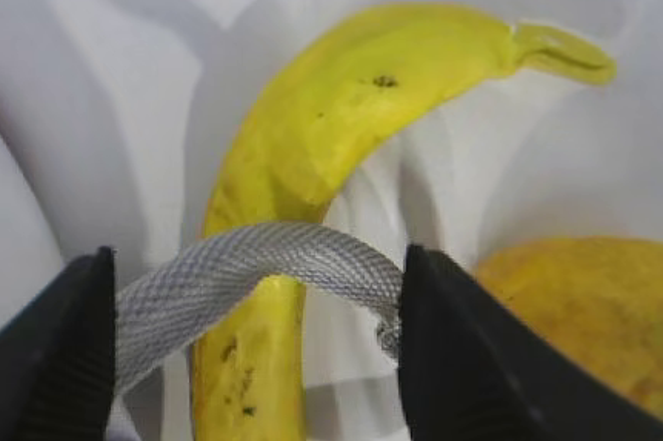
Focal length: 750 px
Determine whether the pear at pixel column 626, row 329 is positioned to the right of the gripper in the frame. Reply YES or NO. YES.
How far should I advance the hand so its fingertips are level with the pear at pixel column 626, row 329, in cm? 3.1 cm.
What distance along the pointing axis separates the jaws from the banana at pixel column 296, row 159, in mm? 63 mm.
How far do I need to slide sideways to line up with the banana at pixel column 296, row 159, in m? 0.011 m right.
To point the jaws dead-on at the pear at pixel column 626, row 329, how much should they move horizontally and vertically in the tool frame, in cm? 8.1 cm right, 3.1 cm down.
